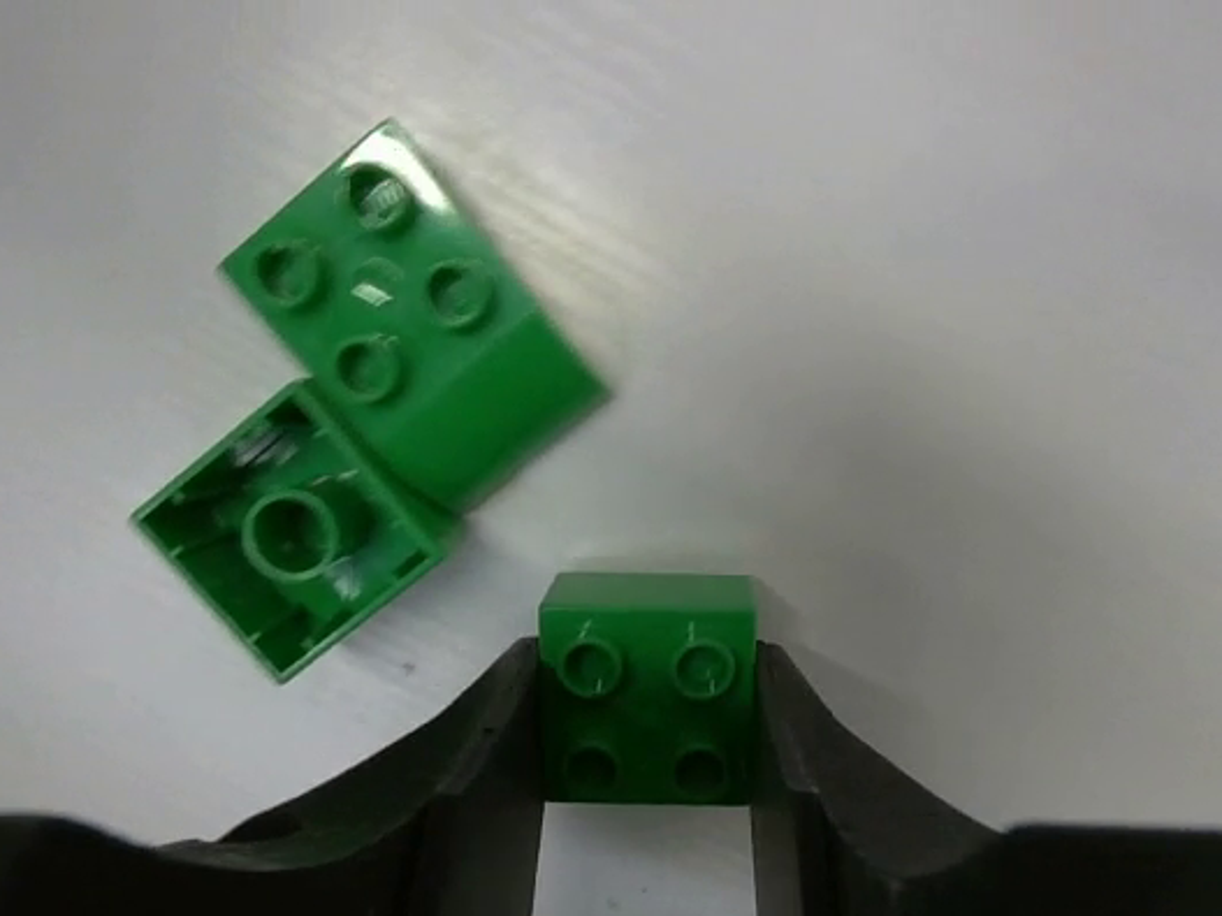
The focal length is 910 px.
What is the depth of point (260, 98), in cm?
13.6
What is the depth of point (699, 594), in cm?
13.7
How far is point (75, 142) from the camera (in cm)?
13.6
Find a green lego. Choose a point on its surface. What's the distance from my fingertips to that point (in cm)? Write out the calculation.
Where the fingertips would meet: at (650, 666), depth ≈ 14.9 cm
Green lego: at (286, 527), depth ≈ 13.0 cm
Ahead = object depth − fingertip depth = 13.0 − 14.9 = -1.9 cm
Right of the fingertips ≈ -5.2 cm
Down from the fingertips ≈ -2.2 cm
Total distance = √(ahead² + right² + down²) = √((-1.9)² + (-5.2)² + (-2.2)²) = 6.0 cm
